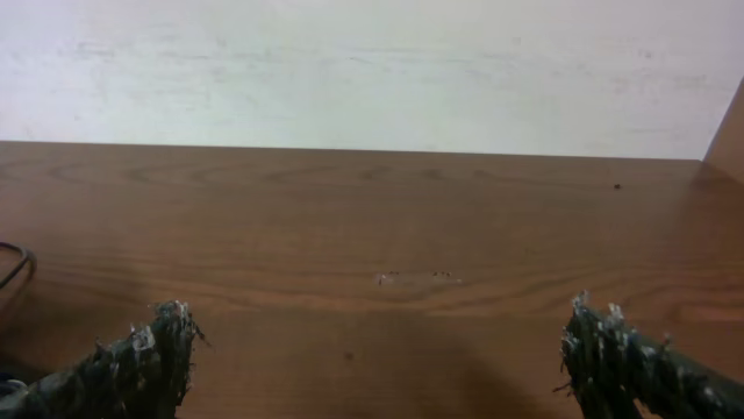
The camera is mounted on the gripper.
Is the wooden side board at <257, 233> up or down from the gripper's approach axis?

down

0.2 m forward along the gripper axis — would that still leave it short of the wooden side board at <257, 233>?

yes

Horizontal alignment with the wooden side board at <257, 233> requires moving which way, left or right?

left

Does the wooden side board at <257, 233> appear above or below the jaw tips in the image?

above

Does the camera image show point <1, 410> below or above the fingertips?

below

